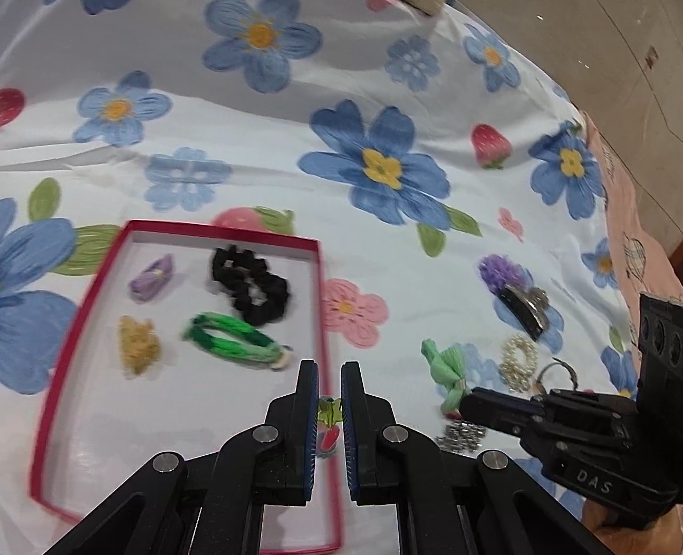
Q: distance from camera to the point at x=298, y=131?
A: roughly 0.464 meters
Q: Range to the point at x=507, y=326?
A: roughly 0.385 meters
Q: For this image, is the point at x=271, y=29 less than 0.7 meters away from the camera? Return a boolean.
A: true
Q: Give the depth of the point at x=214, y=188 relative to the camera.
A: roughly 0.369 meters
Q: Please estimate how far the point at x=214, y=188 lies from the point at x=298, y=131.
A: roughly 0.175 meters
